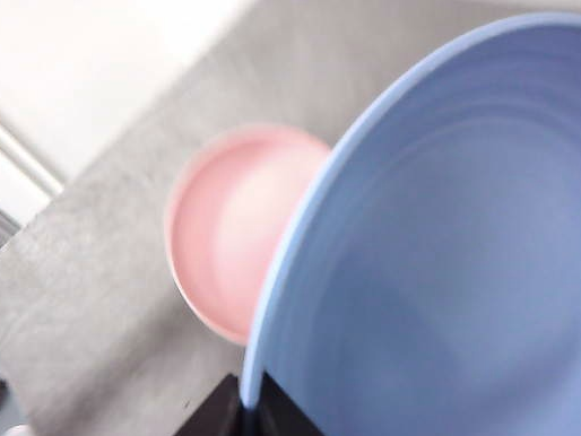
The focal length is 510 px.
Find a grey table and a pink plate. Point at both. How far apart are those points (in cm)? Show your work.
Grey table: at (100, 304), depth: about 67.0 cm
Pink plate: at (231, 230), depth: about 50.6 cm
Offset in the image plane: about 19.6 cm
Depth offset = 67.0 - 50.6 = 16.4 cm
Straight-line distance = sqrt(offset in the image plane^2 + depth offset^2) = sqrt(19.6^2 + 16.4^2) = 25.6 cm
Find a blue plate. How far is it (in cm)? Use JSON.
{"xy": [440, 327], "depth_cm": 13.3}
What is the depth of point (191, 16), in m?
1.220
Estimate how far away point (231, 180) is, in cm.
50.8
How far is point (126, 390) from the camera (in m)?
0.575
